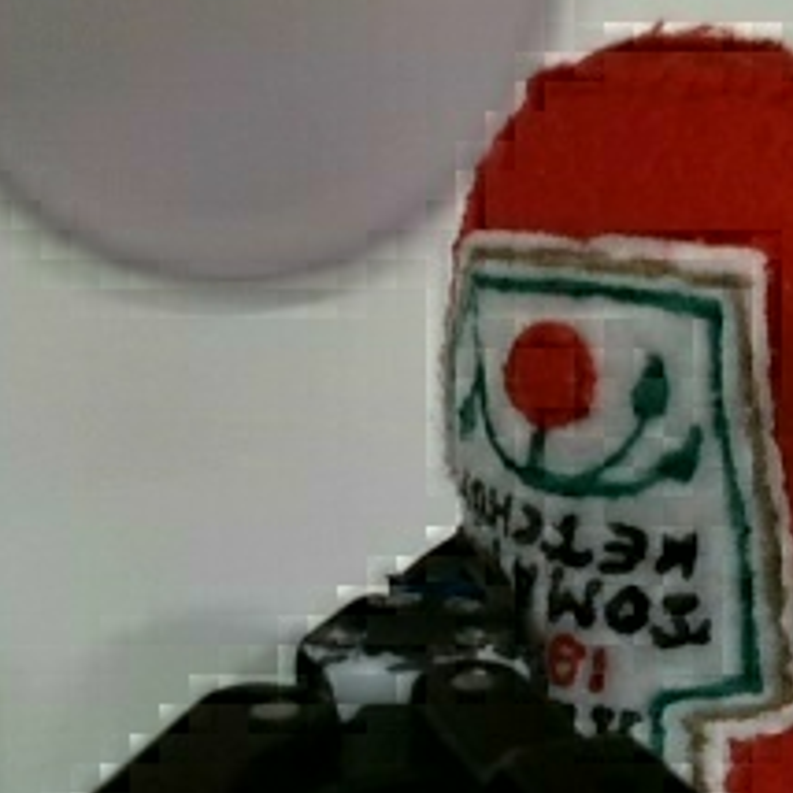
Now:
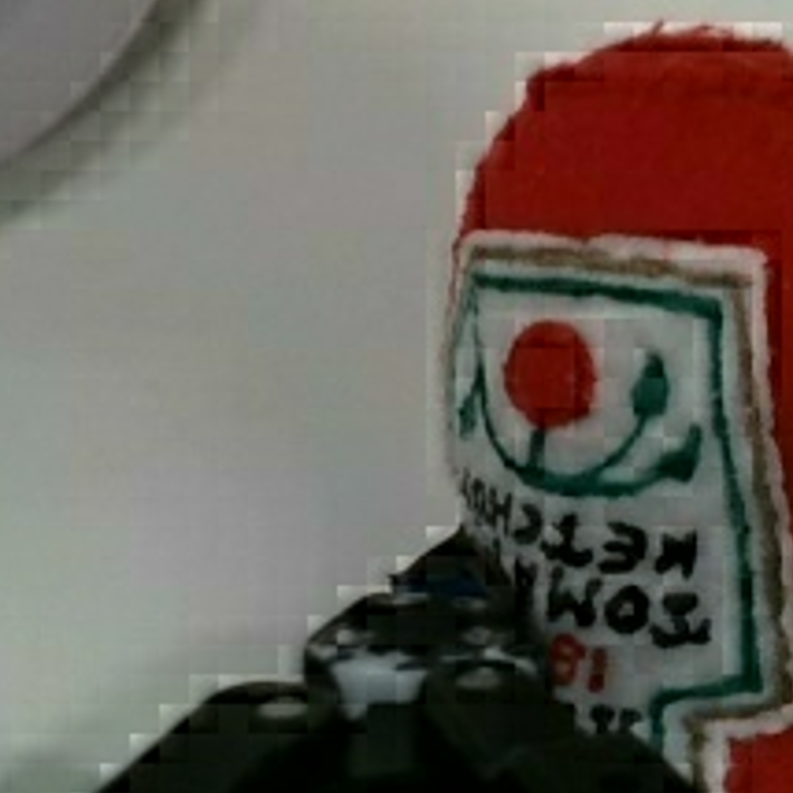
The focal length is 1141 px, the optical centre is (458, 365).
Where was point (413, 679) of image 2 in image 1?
on the gripper
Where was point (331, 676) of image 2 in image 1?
on the gripper
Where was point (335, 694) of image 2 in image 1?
on the gripper
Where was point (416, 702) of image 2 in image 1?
on the gripper
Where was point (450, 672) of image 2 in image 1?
on the gripper
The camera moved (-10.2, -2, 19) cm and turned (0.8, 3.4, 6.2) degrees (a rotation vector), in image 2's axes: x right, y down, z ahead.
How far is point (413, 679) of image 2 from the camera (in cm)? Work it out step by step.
Match in image 1: it moves with the camera, so can't triangulate
Estimated depth ~ 11.1 cm
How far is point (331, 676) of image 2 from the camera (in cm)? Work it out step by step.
Match in image 1: it moves with the camera, so can't triangulate
Estimated depth ~ 11.4 cm
